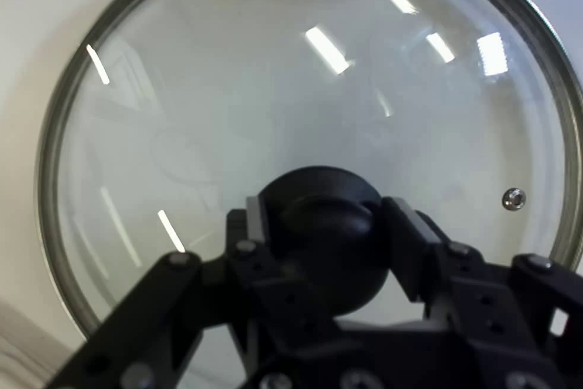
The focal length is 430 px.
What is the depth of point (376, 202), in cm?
15.9
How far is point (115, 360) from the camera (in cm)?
8.5
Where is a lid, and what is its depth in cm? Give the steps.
Location: (256, 70)
Opposite edges: (39, 160), (578, 86)
Apparent span = √((578 - 39)² + (160 - 86)²) = 544 px
Actual span ≈ 24.2 cm
Distance = focal length × actual span / apparent span = 430 × 24.2 / 544 = 19.1 cm
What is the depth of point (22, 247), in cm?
22.2
